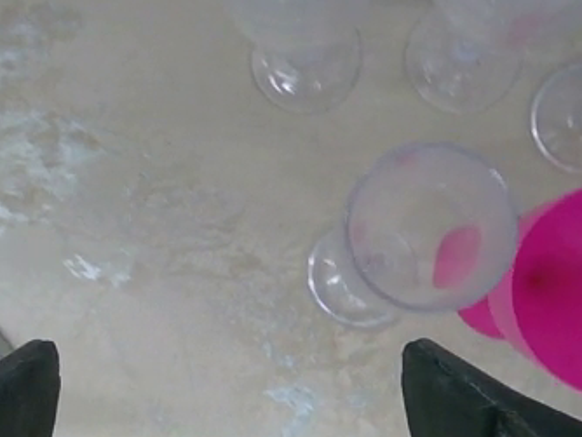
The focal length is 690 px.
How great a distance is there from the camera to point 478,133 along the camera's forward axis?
0.432 meters

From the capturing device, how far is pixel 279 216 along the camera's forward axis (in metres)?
0.434

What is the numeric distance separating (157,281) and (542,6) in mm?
272

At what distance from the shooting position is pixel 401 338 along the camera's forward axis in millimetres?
425

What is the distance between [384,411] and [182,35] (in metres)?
0.270

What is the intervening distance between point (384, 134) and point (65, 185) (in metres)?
0.207

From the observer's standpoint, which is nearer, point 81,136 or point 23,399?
point 23,399

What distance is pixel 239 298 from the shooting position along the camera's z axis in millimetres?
431

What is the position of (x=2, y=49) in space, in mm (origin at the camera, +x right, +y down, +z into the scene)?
(-192, -112, 451)

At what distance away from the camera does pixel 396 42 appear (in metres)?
0.438

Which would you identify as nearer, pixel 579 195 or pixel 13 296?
pixel 579 195

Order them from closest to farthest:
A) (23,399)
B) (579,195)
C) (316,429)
(23,399)
(579,195)
(316,429)

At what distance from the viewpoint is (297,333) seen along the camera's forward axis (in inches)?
16.83

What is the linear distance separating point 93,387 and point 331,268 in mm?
173

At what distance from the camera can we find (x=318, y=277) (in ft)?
1.409

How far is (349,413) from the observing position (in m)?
0.422

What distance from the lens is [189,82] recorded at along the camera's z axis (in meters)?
0.443

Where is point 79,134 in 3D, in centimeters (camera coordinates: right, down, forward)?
(-13.8, -5.4, 44.4)

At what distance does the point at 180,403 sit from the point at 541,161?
26.8 cm

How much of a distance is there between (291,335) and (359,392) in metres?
0.055

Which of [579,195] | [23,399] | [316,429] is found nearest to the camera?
[23,399]

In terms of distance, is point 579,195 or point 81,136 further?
point 81,136

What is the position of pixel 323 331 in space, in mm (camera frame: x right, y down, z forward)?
(20, 71, 427)
